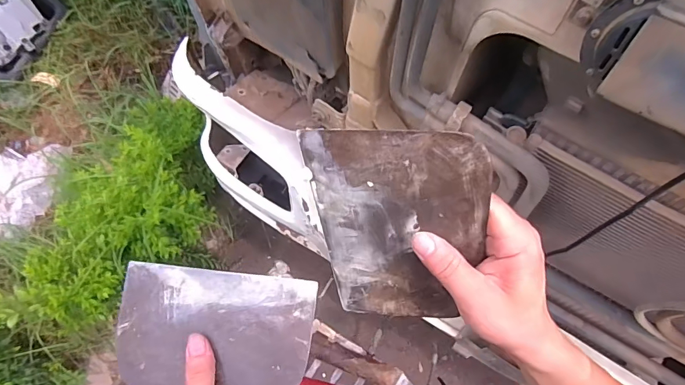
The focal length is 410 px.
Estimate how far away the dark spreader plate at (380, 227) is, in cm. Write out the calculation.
Edges: (305, 165), (491, 165)
True size: about 13.7 cm
Size in the image = 491 - 305 = 186 px
Distance = focal length * true size / size in the image = 410 * 13.7 / 186 = 30.2 cm
